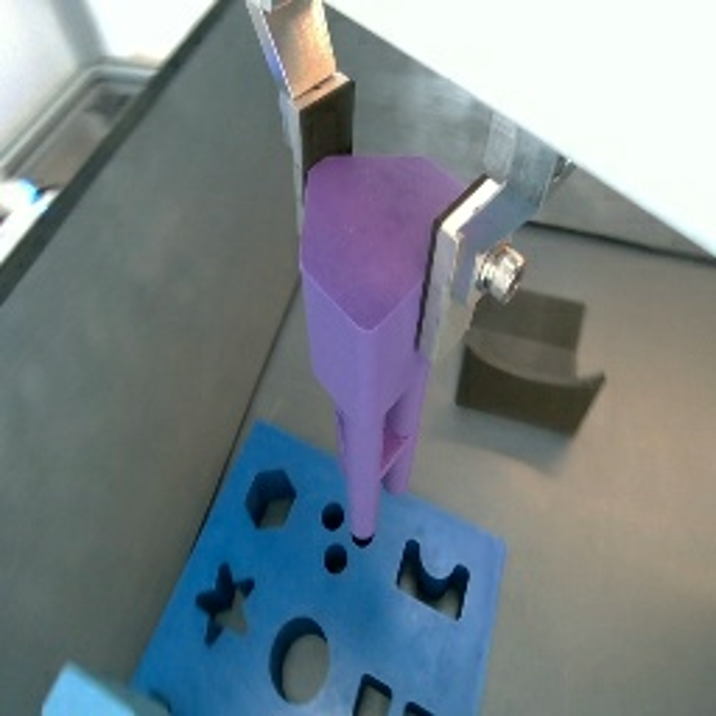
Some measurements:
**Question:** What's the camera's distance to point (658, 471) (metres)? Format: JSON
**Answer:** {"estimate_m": 0.412}

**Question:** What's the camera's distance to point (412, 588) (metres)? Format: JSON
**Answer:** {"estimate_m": 0.373}

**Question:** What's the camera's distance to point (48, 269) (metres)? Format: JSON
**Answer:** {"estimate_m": 0.354}

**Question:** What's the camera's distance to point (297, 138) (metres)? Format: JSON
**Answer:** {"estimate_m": 0.138}

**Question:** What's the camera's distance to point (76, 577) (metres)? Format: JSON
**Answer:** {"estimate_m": 0.332}

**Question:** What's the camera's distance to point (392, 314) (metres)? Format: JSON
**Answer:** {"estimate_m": 0.135}

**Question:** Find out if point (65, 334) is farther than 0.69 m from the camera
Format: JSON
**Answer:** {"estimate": false}

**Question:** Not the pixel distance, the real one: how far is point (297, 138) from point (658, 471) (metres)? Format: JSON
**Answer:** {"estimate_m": 0.434}

